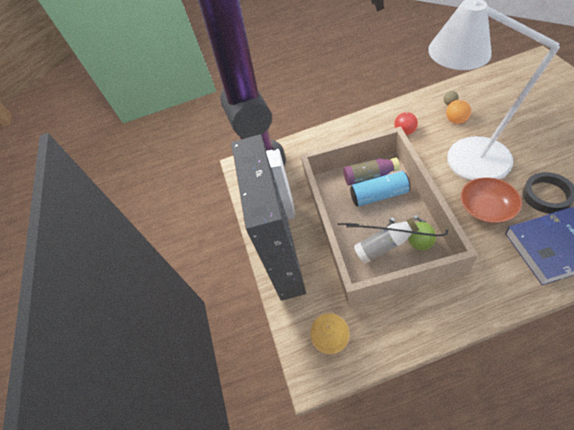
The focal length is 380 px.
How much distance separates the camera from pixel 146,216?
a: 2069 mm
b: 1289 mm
a
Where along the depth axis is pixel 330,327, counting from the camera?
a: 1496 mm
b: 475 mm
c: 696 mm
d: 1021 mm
c
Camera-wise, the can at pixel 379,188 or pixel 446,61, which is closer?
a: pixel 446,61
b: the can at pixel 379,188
a
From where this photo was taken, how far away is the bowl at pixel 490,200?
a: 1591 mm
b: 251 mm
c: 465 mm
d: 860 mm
d
